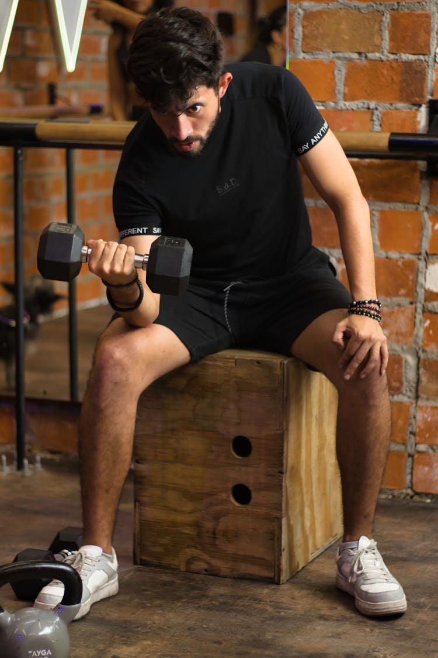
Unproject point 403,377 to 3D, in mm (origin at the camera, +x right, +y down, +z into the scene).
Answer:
(471, 124, 4342)

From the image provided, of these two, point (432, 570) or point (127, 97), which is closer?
point (432, 570)

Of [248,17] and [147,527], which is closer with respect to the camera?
[147,527]

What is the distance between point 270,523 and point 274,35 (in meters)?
2.34

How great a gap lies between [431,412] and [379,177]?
612mm

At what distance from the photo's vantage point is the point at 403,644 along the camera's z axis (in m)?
3.09

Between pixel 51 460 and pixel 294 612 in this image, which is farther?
pixel 51 460

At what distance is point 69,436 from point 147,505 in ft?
4.38

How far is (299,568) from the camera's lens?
12.2ft

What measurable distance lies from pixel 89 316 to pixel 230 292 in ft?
12.6

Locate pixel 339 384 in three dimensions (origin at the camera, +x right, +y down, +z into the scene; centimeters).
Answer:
(24, 11, 344)

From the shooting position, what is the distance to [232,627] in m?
3.22

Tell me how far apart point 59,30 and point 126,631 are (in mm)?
1931

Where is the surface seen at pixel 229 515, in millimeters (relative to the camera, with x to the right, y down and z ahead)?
(23, 400, 3643)

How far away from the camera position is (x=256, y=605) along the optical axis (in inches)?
134

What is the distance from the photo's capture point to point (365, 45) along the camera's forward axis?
4.14 m

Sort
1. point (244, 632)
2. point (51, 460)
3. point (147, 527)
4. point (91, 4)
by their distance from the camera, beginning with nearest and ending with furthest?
point (244, 632), point (147, 527), point (51, 460), point (91, 4)

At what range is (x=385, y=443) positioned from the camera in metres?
3.49

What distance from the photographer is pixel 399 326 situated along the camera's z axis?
4315 mm

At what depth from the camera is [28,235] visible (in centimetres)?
699

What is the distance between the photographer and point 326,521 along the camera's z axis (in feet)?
12.9

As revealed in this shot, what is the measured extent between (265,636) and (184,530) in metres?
0.58

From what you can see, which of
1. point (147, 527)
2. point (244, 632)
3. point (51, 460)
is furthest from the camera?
point (51, 460)
